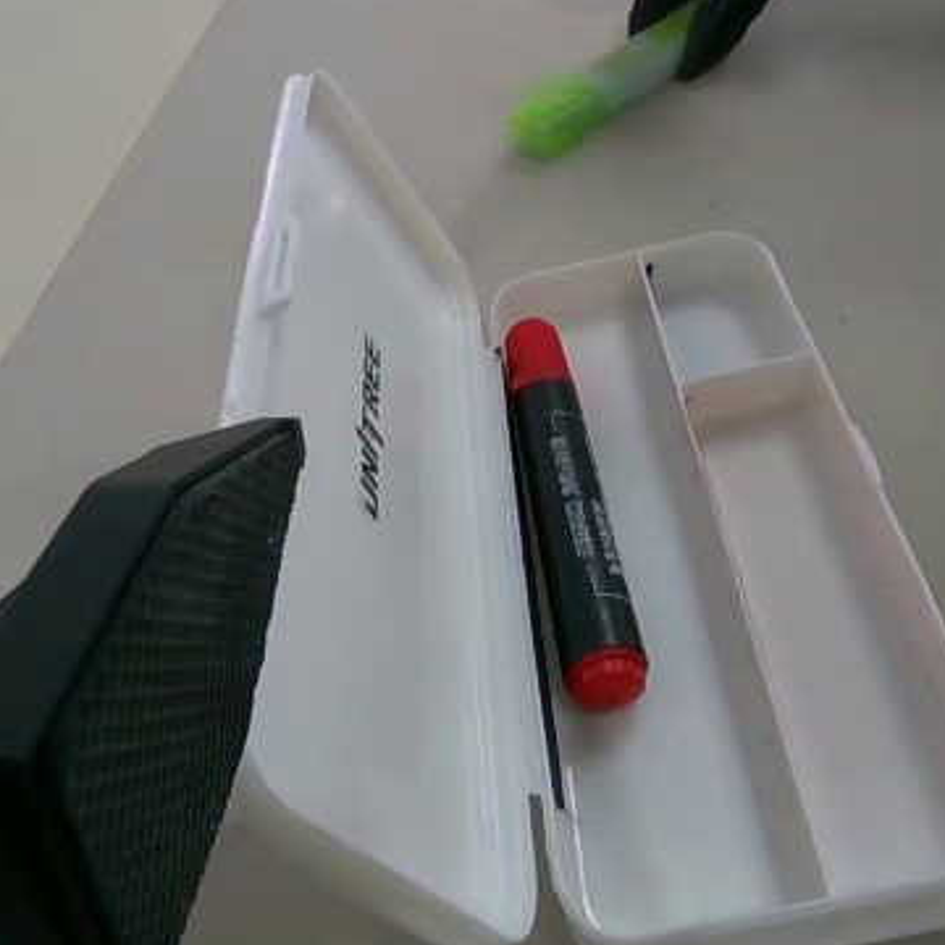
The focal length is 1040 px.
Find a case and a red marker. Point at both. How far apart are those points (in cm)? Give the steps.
Case: at (807, 794), depth ≈ 18.9 cm
Red marker: at (591, 612), depth ≈ 20.5 cm
Gap in the image plane ≈ 5.0 cm
Depth gap = 20.5 − 18.9 = 1.6 cm
Total distance = √(gap in the image plane² + depth gap²) = √(5.0² + 1.6²) = 5.2 cm
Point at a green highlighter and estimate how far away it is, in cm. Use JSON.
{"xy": [573, 101], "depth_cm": 37.0}
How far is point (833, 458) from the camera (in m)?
0.241
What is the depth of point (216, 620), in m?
0.078
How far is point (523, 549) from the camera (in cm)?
23.1
